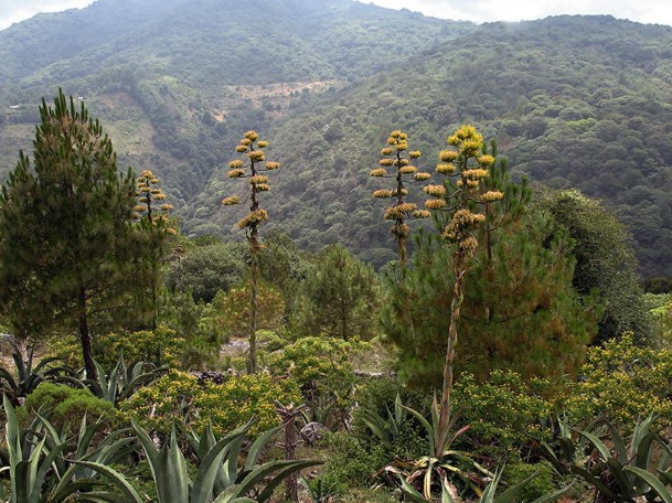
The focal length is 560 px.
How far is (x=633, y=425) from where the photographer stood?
7.08m

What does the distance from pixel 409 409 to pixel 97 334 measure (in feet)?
23.2

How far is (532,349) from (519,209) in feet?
7.88

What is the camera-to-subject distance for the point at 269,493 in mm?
4721

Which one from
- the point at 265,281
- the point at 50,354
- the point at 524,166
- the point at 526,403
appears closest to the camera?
the point at 526,403

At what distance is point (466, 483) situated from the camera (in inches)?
277

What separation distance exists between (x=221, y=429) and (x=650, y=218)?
6373cm

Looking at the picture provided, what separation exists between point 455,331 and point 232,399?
3171 mm

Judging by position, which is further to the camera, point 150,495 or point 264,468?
point 150,495

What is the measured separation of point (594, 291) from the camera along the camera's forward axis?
10869 millimetres

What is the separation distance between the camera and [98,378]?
992 centimetres

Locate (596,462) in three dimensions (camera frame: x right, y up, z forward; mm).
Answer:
(2896, -2349, 6174)

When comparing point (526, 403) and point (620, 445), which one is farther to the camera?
point (526, 403)

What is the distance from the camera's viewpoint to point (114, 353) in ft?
36.8

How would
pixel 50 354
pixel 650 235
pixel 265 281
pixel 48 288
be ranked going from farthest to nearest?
pixel 650 235 → pixel 265 281 → pixel 50 354 → pixel 48 288

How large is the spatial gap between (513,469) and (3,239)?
30.7ft

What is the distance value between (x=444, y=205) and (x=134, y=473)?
4938mm

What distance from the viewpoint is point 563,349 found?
8.73m

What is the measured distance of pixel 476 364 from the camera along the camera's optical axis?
865 cm

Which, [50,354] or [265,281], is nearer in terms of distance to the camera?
[50,354]

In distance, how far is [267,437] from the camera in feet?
17.6

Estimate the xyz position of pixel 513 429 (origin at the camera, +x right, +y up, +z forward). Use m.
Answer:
(2.38, -2.39, 7.46)

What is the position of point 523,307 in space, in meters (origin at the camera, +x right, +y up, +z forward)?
(2.84, -0.84, 8.39)
